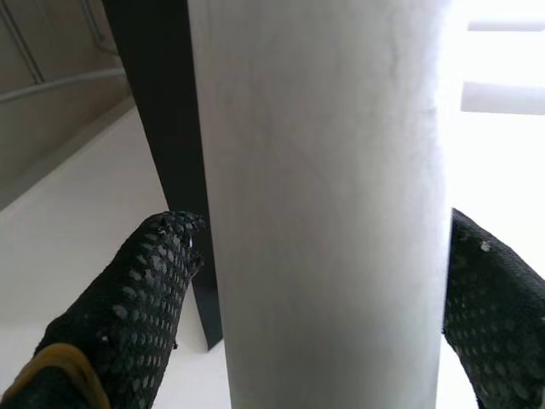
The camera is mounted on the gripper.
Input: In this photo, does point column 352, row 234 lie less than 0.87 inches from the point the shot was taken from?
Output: No.
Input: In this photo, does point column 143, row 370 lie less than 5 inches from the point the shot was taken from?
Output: Yes.
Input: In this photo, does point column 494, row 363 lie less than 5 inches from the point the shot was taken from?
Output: Yes.
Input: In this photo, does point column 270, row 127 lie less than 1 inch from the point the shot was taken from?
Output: No.
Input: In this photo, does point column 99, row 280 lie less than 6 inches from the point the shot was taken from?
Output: Yes.
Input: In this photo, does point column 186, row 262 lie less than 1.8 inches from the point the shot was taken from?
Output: No.
